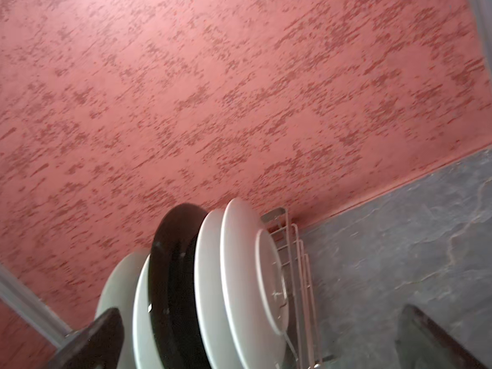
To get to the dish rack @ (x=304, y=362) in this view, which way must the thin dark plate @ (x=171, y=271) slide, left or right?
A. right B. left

A

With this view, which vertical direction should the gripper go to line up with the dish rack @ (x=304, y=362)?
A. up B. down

B

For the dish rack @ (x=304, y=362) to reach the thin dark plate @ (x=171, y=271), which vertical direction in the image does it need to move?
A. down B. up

B

